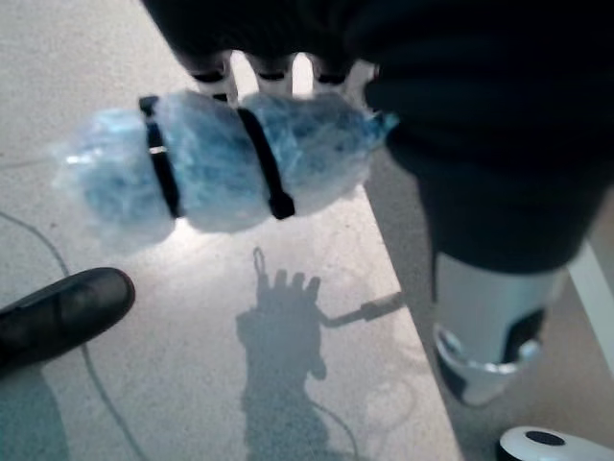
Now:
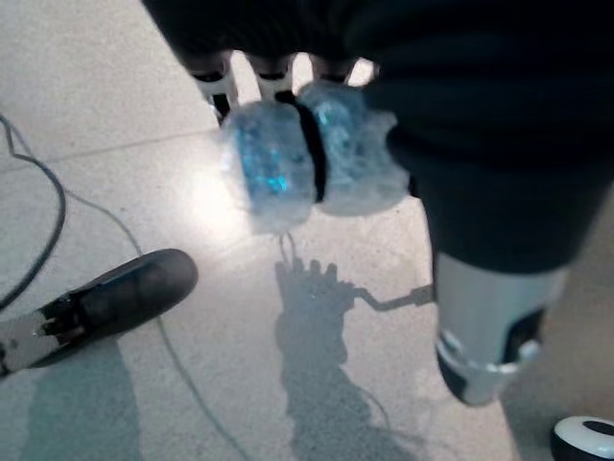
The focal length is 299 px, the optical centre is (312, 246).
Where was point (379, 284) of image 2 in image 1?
[329, 300]
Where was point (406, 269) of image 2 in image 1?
[356, 284]
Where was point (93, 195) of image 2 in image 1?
[20, 209]
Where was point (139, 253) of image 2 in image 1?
[67, 272]
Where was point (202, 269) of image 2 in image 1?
[141, 288]
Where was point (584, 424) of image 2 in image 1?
[528, 434]
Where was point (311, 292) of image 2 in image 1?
[259, 310]
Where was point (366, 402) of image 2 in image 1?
[315, 424]
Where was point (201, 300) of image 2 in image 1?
[139, 321]
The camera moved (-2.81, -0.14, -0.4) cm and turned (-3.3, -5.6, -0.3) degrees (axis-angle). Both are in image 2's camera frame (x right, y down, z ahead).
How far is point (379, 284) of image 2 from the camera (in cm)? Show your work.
Same point in image 1: (329, 300)
Lens distortion: small
With the camera's turn undone = (329, 300) rotated by (3.3, 5.6, 0.3) degrees = (358, 283)
Disparity in x = 358 - 379 = -21 px
Pixels from centre = 358 - 312 = 46 px
Depth = (focal length * move right - pixels from centre * move ahead) / disparity = (299 * (-2.81) - 46 * (-0.4)) / (-21) = (-840.19 - (-18.4)) / (-21) = -821.79 / (-21) = 39.1 cm
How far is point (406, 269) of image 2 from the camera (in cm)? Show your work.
Same point in image 1: (356, 284)
Lens distortion: small
With the camera's turn undone = (356, 284) rotated by (3.3, 5.6, 0.3) degrees = (386, 267)
Disparity in x = 386 - 406 = -20 px
Pixels from centre = 386 - 312 = 74 px
Depth = (focal length * move right - pixels from centre * move ahead) / disparity = (299 * (-2.81) - 74 * (-0.4)) / (-20) = (-840.19 - (-29.6)) / (-20) = -810.59 / (-20) = 40.5 cm
